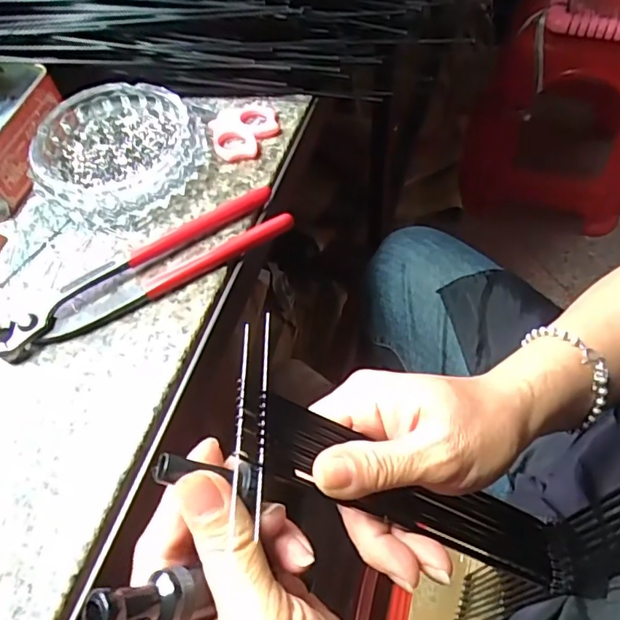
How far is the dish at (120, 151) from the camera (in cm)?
38.8
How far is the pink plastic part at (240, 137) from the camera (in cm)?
41.0
